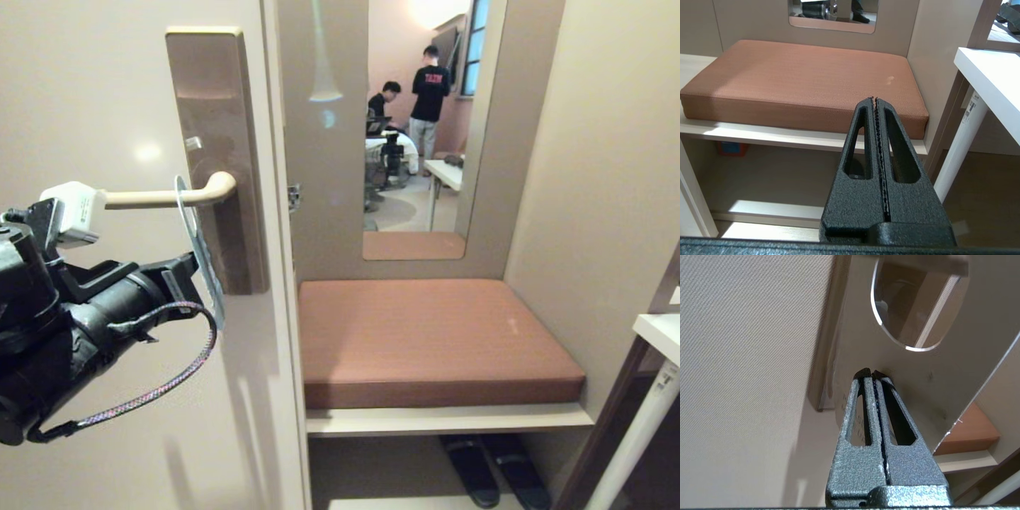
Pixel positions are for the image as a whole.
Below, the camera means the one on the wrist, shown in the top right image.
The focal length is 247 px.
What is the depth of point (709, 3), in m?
0.928
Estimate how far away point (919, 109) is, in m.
0.679
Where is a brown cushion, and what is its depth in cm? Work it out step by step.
Pixel: (803, 80)
Opposite edges: (694, 77), (921, 97)
Size in pixels = sqrt((921 - 694)^2 + (97 - 77)^2) = 228 px
Actual size: about 66.4 cm
Depth = focal length * actual size / size in pixels = 247 * 66.4 / 228 = 71.9 cm
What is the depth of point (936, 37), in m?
0.663
